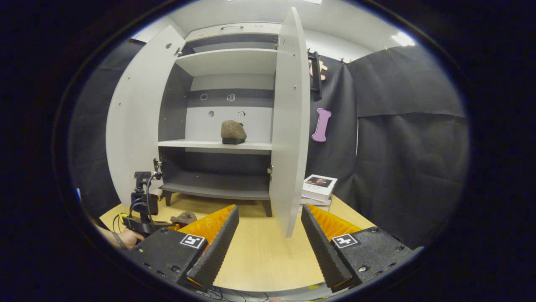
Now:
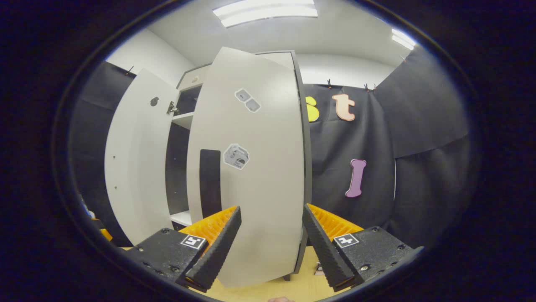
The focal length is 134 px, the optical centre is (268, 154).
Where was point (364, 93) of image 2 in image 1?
[338, 63]
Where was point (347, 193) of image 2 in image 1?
[313, 136]
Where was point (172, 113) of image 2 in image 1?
[177, 55]
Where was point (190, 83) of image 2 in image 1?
[197, 36]
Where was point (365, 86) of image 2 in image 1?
[341, 59]
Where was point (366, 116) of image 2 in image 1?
[336, 80]
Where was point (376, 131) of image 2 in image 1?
[343, 93]
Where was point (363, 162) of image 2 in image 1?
[328, 113]
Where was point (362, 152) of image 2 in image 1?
[328, 106]
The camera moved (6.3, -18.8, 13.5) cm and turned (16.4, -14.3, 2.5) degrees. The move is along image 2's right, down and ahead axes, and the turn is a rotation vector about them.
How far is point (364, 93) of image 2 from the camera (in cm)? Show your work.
In image 1: (338, 63)
Lens distortion: too large to triangulate
Depth ~ 85.6 cm
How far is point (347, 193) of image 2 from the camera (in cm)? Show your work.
In image 1: (313, 136)
Lens distortion: too large to triangulate
Depth ~ 73.8 cm
